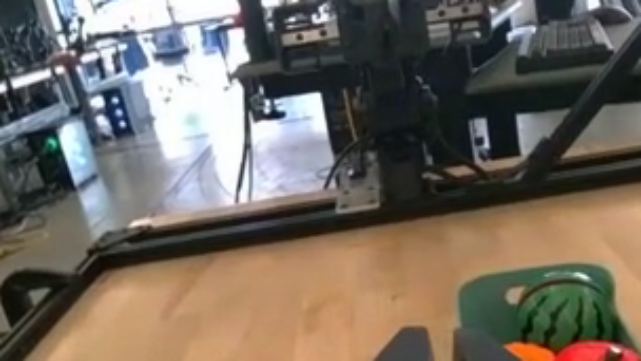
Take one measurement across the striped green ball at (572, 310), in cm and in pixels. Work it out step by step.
Physical size ≈ 5.8 cm
Edges: (520, 321), (613, 302)
Size in the image = √((613 − 520)² + (321 − 302)²) = 95 px
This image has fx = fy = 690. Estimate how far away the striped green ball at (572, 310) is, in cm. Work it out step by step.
Depth = focal length × physical size / size in the image = 690 × 5.8 / 95 = 42.1 cm
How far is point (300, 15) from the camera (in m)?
0.674
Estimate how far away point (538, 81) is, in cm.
104.8
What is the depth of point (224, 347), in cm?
54.8
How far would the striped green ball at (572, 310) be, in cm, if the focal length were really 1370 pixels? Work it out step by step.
Depth = focal length × physical size / size in the image = 1370 × 5.8 / 95 = 83.6 cm
